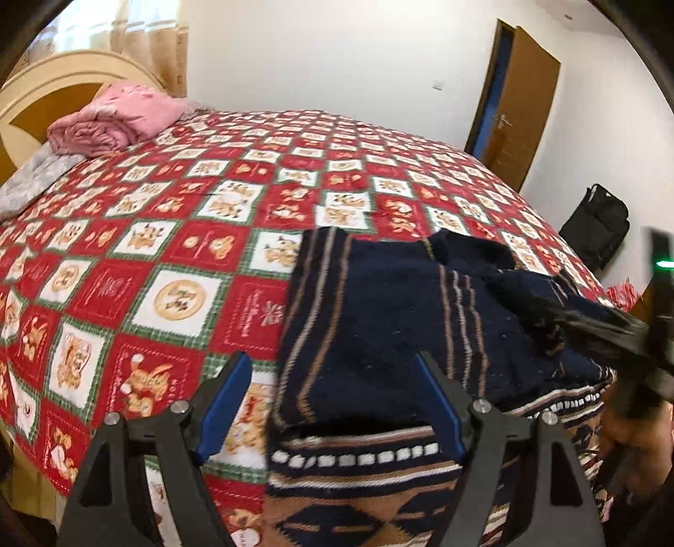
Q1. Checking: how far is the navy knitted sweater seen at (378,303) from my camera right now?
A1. Roughly 216 millimetres

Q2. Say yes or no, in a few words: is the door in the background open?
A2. Yes, it is open.

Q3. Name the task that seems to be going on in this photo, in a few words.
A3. folding a sweater

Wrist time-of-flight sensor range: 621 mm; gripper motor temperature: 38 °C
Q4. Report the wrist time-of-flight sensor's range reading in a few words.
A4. 621 mm

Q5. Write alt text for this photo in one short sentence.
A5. A dark patterned sweater lies on a bed with a red checked bedspread, in front of a gripper.

